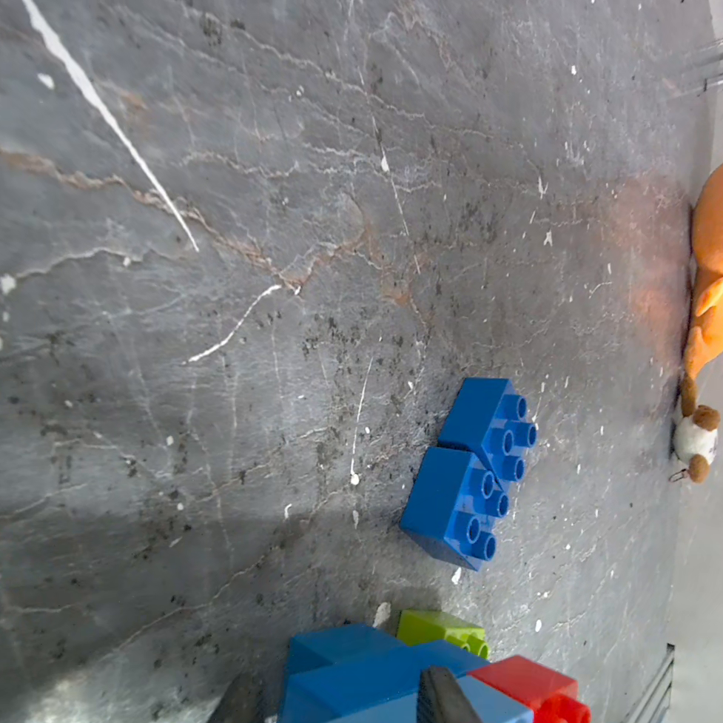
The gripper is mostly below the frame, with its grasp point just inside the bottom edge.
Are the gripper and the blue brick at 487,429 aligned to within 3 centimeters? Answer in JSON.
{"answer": false}
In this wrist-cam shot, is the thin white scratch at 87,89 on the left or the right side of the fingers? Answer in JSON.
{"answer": "left"}
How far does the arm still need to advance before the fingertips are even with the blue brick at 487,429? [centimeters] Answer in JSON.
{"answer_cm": 9.8}
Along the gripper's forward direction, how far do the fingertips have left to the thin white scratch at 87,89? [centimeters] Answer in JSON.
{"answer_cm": 4.7}
